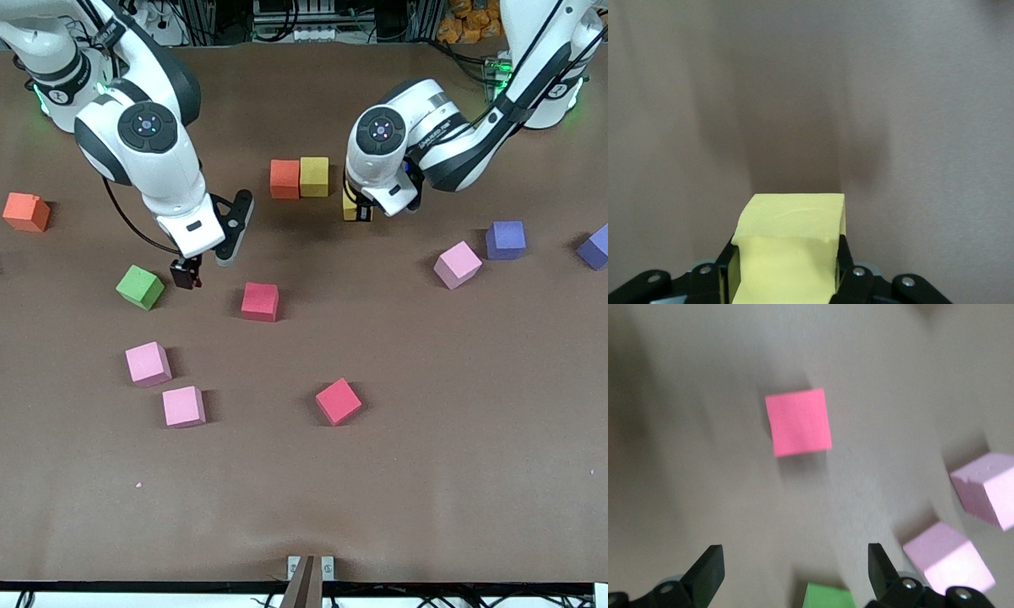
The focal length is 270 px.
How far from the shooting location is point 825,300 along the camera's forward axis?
0.134 m

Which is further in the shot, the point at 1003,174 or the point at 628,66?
the point at 628,66

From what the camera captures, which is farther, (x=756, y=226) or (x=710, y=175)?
(x=710, y=175)

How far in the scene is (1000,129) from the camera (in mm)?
166

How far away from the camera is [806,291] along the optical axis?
13.4 centimetres

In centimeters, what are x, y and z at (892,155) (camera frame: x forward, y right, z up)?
(18.5, 5.6, -0.2)

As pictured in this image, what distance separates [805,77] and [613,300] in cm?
16.0

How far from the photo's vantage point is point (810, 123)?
7.74 inches

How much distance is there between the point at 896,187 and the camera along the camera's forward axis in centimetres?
18.7

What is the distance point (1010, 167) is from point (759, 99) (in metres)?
0.175

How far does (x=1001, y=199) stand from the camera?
0.563ft

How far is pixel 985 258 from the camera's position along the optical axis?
0.179 m

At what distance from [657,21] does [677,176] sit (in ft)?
0.431

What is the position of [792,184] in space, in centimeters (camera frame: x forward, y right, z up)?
(20.7, -1.4, -2.5)

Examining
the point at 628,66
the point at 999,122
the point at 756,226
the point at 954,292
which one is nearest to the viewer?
the point at 756,226

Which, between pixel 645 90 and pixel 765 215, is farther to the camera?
pixel 645 90

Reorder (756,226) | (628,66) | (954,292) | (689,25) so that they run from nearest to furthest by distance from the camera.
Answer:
(756,226), (954,292), (689,25), (628,66)

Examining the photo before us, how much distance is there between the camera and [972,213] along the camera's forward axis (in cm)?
17.7

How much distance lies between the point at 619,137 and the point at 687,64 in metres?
0.102

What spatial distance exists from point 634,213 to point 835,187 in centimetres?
19.9

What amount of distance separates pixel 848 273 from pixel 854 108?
4.35 inches

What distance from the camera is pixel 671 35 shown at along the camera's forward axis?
216 millimetres

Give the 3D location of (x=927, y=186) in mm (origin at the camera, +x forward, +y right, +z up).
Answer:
(182, 79, -23)
